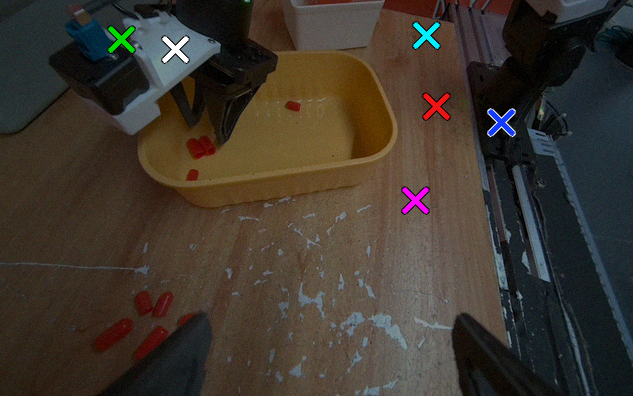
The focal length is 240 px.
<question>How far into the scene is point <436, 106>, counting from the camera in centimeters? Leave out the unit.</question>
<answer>36.6</answer>
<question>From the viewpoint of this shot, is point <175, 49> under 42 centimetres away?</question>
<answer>Yes.</answer>
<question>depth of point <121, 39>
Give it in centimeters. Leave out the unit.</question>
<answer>15.0</answer>
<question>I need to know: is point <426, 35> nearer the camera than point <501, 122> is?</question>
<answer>No.</answer>
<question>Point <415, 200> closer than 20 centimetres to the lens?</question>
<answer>No.</answer>
